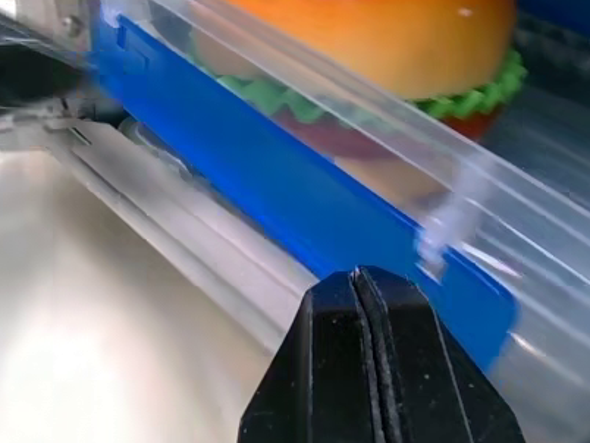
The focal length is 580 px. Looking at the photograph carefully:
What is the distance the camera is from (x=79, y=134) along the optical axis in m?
0.214

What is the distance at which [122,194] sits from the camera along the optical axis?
0.193 meters

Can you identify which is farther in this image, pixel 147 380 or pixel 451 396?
pixel 147 380

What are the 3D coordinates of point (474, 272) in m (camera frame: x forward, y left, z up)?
(0.103, -0.032, -0.009)

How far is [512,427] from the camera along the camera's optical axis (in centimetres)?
6.0

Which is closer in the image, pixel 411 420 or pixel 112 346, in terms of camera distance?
pixel 411 420

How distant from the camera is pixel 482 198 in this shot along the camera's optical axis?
0.332 feet

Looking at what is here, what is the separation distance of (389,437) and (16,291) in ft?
0.626

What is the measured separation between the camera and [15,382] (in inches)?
7.22

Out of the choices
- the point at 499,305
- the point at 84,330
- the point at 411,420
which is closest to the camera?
the point at 411,420

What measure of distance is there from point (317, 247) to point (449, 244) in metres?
0.039

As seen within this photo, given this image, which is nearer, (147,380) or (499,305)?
(499,305)

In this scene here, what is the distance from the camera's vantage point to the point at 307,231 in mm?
140

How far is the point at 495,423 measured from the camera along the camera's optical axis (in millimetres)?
61

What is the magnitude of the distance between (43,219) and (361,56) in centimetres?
15.8

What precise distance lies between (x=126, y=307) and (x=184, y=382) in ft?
0.131

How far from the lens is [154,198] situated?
0.606 ft

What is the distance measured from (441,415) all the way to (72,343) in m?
0.166

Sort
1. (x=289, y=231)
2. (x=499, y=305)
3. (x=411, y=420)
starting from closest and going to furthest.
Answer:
(x=411, y=420) < (x=499, y=305) < (x=289, y=231)

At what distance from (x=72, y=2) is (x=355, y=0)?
9.7 centimetres

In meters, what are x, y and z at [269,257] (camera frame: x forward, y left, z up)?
(0.155, 0.007, -0.010)

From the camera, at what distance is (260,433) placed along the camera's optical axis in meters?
0.061

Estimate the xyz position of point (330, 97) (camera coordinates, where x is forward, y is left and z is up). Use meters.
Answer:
(0.126, -0.008, 0.027)
